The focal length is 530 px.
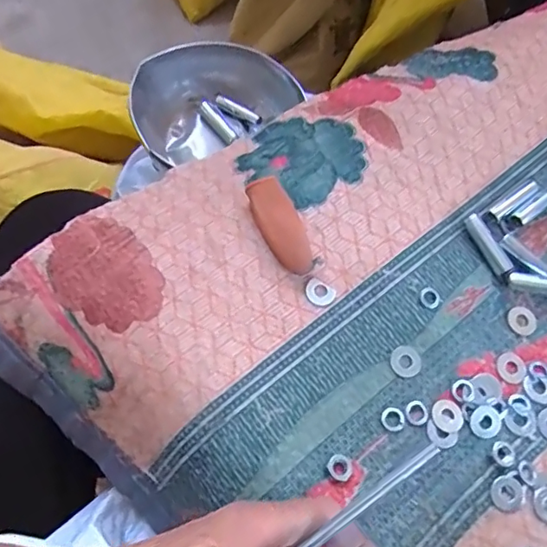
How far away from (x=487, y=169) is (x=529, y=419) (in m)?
0.169

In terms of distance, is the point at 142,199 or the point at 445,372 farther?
the point at 142,199

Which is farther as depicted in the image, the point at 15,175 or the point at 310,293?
the point at 15,175

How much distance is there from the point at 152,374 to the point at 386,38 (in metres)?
0.571

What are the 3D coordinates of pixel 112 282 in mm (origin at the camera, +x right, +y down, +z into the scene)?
(-100, 6, 330)

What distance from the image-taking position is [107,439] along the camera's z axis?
1.113 feet

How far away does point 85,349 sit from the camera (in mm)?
329

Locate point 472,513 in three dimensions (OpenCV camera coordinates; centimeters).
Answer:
(11.0, 13.3, 29.2)

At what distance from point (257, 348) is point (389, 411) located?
85 mm

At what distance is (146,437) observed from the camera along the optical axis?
0.320 metres

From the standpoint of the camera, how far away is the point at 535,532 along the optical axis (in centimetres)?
29.2

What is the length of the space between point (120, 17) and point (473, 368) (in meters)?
1.118

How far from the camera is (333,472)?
0.949ft

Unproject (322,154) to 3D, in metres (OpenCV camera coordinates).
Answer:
(0.034, -0.083, 0.369)

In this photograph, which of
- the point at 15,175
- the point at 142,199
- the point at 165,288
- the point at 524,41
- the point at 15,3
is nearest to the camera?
the point at 165,288

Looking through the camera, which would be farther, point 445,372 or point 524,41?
point 524,41

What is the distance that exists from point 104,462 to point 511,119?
0.369 metres

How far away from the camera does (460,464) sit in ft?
0.990

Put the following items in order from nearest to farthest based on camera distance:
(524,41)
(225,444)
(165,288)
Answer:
(225,444) → (165,288) → (524,41)

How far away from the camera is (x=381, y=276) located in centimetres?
33.6

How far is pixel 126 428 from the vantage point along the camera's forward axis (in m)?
0.327

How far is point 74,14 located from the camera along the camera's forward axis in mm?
1105

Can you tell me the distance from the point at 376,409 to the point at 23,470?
0.926 ft
